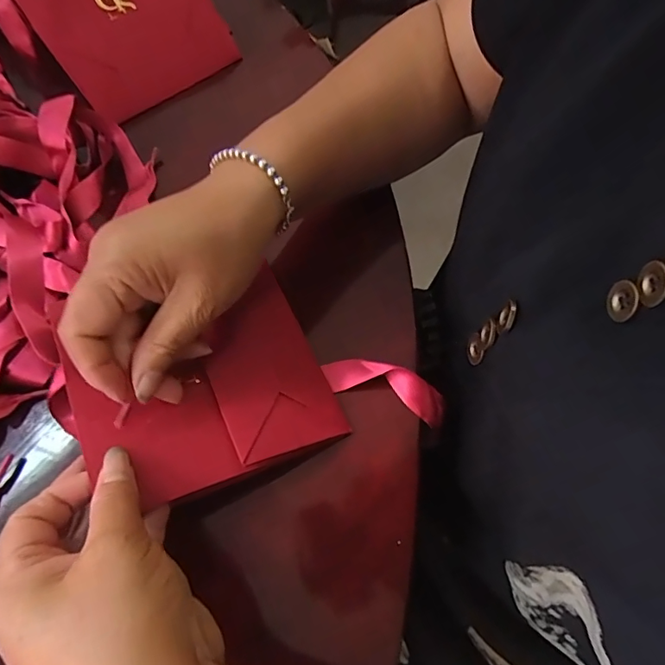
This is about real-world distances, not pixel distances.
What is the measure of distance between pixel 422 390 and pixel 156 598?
179mm

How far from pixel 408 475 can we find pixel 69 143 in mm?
336

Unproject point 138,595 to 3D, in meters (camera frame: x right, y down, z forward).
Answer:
(-0.069, 0.094, 0.171)

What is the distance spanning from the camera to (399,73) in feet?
0.987

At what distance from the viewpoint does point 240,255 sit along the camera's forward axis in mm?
238

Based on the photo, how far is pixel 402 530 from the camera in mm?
265

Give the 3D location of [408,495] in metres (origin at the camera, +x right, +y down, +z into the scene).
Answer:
(0.043, 0.092, 0.273)

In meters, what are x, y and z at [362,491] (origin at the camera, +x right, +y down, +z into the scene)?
(0.017, 0.093, 0.280)

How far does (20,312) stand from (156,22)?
285 mm

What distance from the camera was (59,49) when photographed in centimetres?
38.5

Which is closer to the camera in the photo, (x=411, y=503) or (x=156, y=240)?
(x=156, y=240)

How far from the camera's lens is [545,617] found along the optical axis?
0.241 m

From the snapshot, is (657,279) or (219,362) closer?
(657,279)

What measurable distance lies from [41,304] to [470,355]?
10.45 inches

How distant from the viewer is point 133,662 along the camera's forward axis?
0.159 meters

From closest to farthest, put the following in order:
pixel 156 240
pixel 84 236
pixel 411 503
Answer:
pixel 156 240
pixel 411 503
pixel 84 236

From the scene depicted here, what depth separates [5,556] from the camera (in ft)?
0.634

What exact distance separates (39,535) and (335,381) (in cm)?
17.0

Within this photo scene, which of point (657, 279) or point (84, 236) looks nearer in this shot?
point (657, 279)

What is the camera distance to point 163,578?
0.181 meters

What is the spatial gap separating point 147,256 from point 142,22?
31.4 centimetres

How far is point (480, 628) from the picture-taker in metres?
0.382

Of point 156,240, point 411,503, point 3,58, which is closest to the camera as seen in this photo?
point 156,240
